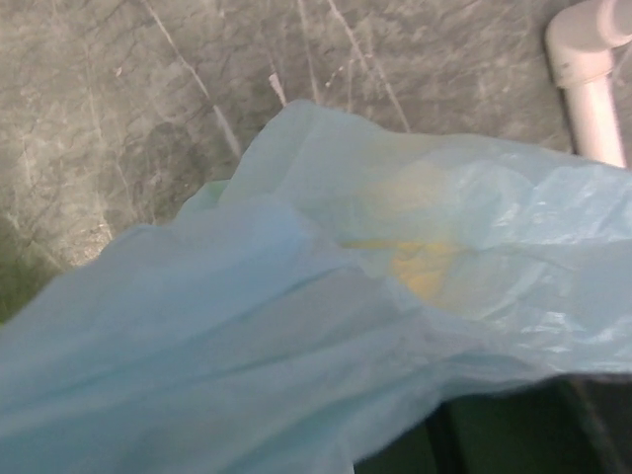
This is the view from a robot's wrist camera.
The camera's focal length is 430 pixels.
If the image were rotated by 180 degrees, would the pale yellow plastic fruit at x=416, y=272 lie to the left or right of the white plastic pipe at x=597, y=89?
right
In a selfie-style mirrored version of this photo, is the white plastic pipe at x=597, y=89 on the left side?
yes
With pixel x increasing to the right, is the pale yellow plastic fruit at x=416, y=272's x-coordinate minus the image centre's x negative or positive?
positive
